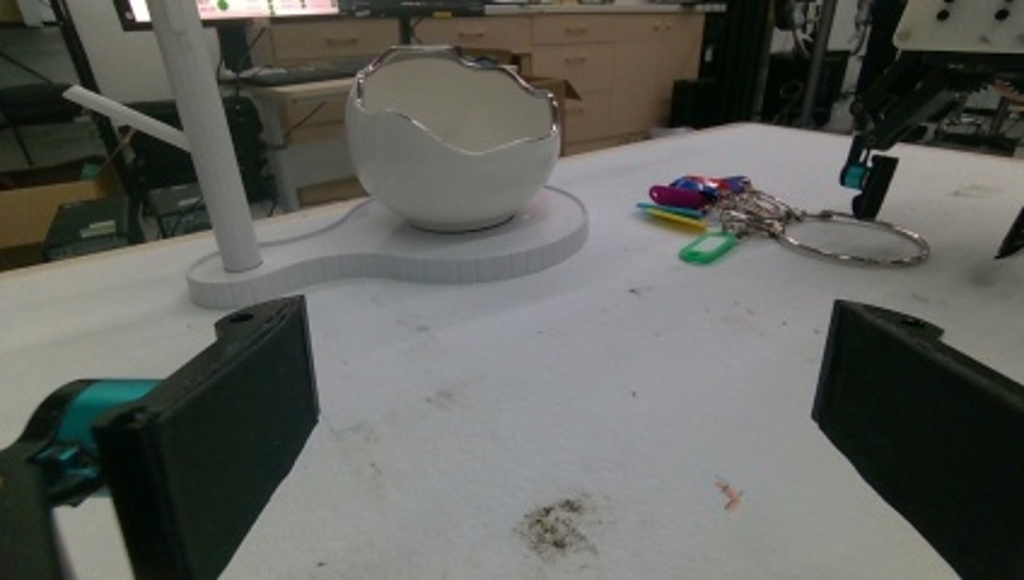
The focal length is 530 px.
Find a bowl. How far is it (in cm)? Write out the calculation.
Location: (452, 165)
Edges: (348, 103), (546, 181)
Size in the image = sqrt((546 - 348)^2 + (181 - 103)^2) = 213 px
Real size ≈ 12.4 cm
Depth = focal length * real size / size in the image = 530 * 12.4 / 213 = 30.9 cm
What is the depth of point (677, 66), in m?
3.371
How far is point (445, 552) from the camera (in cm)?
14.9
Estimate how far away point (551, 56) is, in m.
2.831
